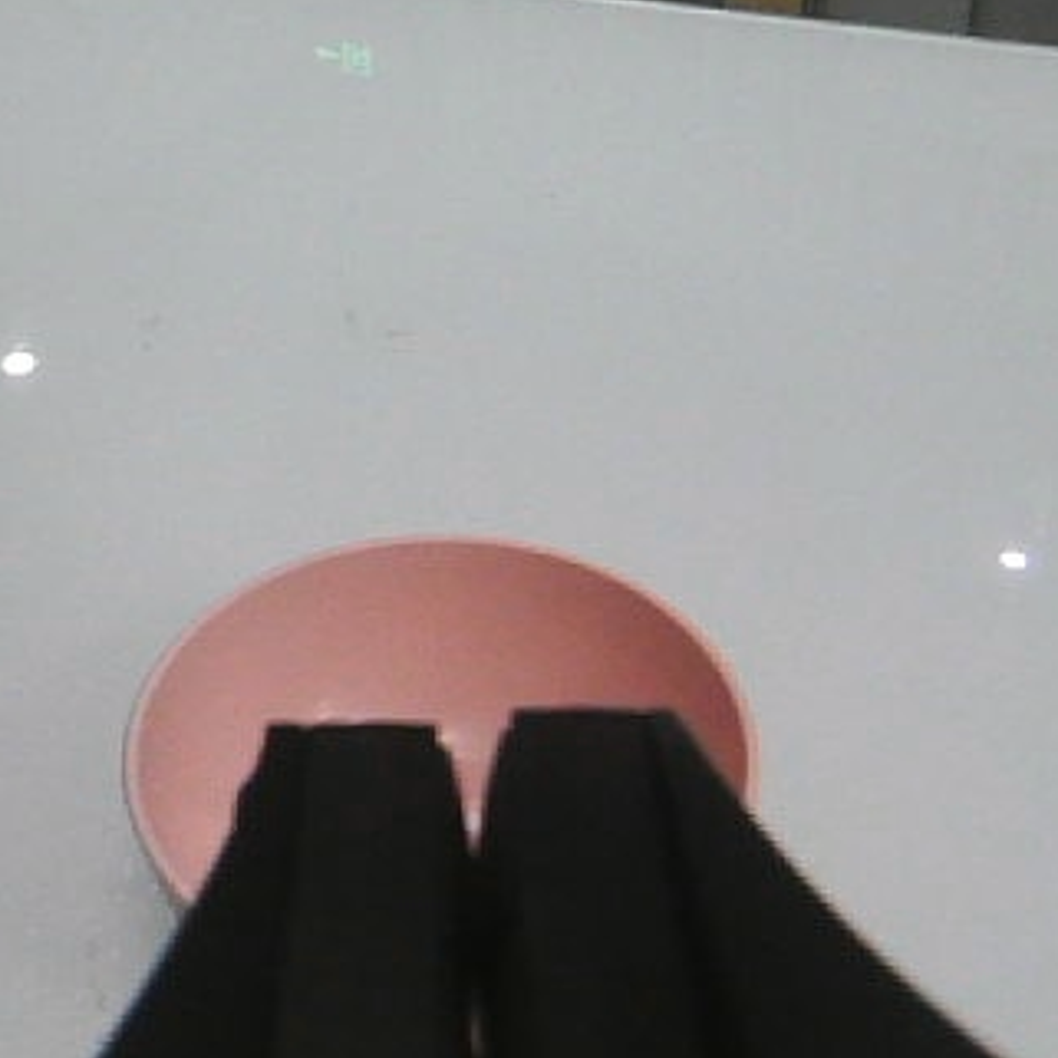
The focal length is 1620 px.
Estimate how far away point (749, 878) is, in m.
0.090
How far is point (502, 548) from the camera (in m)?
0.411
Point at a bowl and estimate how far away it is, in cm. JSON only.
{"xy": [456, 634], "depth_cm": 41.3}
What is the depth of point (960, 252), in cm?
66.1
